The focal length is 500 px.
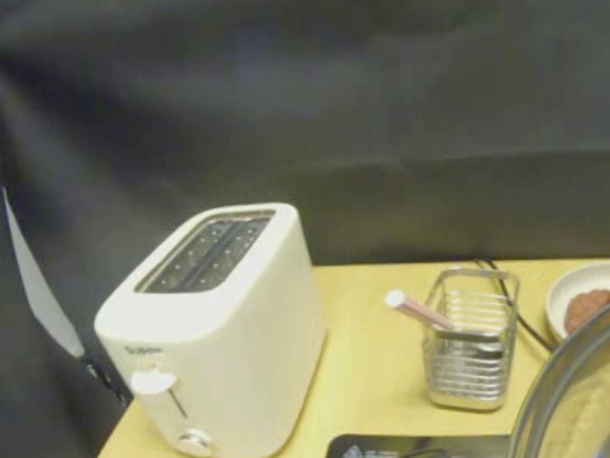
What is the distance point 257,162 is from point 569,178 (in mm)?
426

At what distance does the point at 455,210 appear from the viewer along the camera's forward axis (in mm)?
639

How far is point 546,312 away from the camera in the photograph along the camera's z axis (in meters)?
0.489

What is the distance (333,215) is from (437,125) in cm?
20.3

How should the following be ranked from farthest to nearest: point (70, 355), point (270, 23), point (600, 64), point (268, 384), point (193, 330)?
point (70, 355) → point (270, 23) → point (600, 64) → point (268, 384) → point (193, 330)

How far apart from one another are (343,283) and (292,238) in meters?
0.215

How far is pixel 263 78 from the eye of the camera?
0.617 meters

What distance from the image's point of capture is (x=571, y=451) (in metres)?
0.149

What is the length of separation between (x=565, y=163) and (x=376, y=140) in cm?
25.2

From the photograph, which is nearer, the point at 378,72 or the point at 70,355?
the point at 378,72

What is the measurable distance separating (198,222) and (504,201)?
1.294ft

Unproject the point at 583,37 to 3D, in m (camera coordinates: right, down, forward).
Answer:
(0.318, -0.281, 0.483)

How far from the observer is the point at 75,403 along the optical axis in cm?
74.9

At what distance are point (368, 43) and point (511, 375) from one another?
0.472 metres

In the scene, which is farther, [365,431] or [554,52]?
[554,52]

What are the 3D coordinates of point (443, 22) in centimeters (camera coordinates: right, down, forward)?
(14.9, -29.0, 52.7)

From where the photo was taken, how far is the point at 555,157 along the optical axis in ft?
1.852

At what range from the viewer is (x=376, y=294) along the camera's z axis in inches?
25.28

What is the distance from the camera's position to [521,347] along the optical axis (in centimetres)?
48.0

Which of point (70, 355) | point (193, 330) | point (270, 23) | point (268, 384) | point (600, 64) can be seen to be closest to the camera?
point (193, 330)

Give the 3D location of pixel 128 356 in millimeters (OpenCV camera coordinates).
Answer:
(-147, 108, 361)

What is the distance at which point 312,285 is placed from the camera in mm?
547

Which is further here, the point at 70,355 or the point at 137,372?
the point at 70,355
